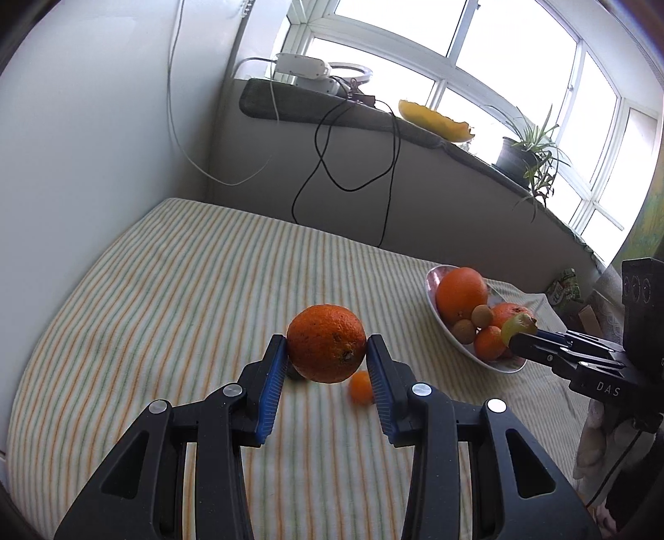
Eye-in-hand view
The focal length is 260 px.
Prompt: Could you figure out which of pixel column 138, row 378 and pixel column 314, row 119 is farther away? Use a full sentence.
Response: For pixel column 138, row 378 versus pixel column 314, row 119, the deeper object is pixel column 314, row 119.

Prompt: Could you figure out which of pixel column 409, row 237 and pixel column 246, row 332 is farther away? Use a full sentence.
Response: For pixel column 409, row 237 versus pixel column 246, row 332, the deeper object is pixel column 409, row 237.

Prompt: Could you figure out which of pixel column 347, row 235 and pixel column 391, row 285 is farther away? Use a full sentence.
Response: For pixel column 347, row 235 versus pixel column 391, row 285, the deeper object is pixel column 347, row 235.

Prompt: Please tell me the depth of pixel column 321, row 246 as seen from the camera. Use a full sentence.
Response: In camera coordinates, pixel column 321, row 246 has a depth of 33.4 cm.

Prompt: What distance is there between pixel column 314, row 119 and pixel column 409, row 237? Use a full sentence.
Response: Pixel column 314, row 119 and pixel column 409, row 237 sit about 35.8 cm from each other.

